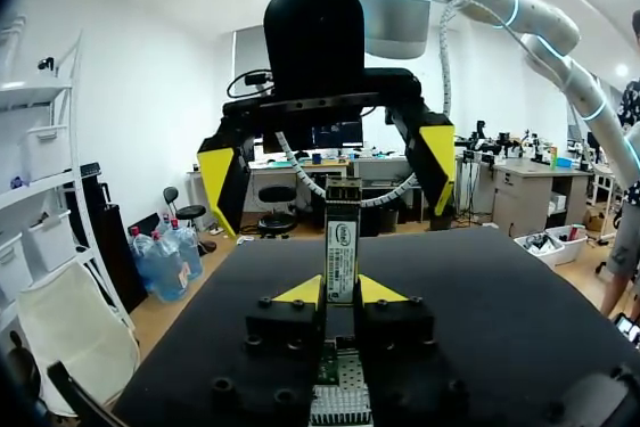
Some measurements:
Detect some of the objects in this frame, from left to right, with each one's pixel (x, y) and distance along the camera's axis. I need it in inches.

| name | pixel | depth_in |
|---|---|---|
| black office chair | [189, 213] | 74.4 |
| black office chair | [278, 223] | 86.8 |
| black computer monitor | [352, 136] | 107.4 |
| grey desk | [523, 187] | 56.0 |

